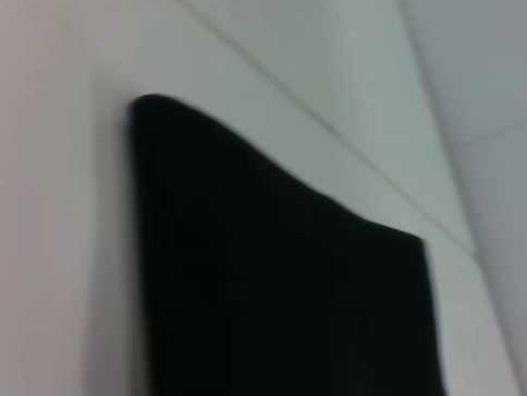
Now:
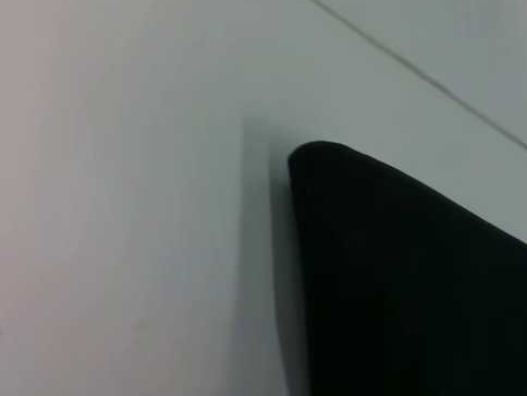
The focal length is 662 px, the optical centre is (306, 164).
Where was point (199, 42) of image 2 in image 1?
[59, 1]
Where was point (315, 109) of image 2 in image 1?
[151, 69]
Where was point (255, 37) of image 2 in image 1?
[103, 3]
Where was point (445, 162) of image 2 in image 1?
[253, 125]
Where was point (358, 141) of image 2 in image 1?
[185, 99]
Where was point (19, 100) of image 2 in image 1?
out of view
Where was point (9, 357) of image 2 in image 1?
out of view
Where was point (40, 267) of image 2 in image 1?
out of view
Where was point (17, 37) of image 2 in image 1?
out of view
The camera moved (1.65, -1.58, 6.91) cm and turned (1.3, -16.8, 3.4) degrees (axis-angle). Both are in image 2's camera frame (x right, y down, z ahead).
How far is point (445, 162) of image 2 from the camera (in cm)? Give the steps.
Same point in image 1: (253, 125)
Lens distortion: small
Without the rotation = (253, 125) rotated by (-1.3, 16.8, -3.4) degrees = (447, 137)
Shift in y = 137 - 162 = -25 px
Pixels from centre = 137 - 164 = -27 px
Depth = (focal length × move down - pixels from centre × move ahead) / shift = (662 × (-1.58) - (-27) × 6.91) / (-25) = (-1045.96 - (-186.57)) / (-25) = -859.39 / (-25) = 34.4 cm
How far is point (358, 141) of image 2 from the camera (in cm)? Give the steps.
Same point in image 1: (185, 99)
Lens distortion: small
Without the rotation = (185, 99) rotated by (-1.3, 16.8, -3.4) degrees = (378, 116)
Shift in y = 116 - 141 = -25 px
Pixels from centre = 116 - 164 = -48 px
Depth = (focal length × move down - pixels from centre × move ahead) / shift = (662 × (-1.58) - (-48) × 6.91) / (-25) = (-1045.96 - (-331.68)) / (-25) = -714.28 / (-25) = 28.6 cm
